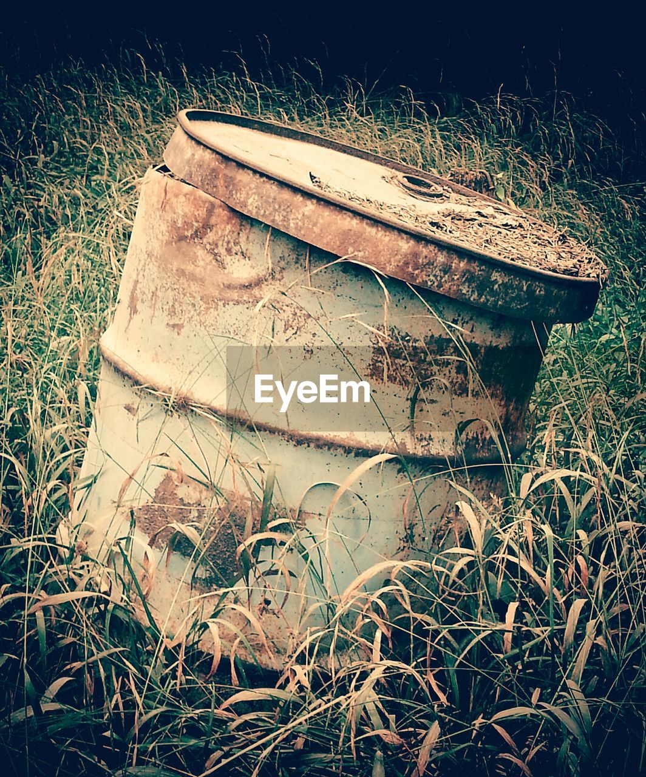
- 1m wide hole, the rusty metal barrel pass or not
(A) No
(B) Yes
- B
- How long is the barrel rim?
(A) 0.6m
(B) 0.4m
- A
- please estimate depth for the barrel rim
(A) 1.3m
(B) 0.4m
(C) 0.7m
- A
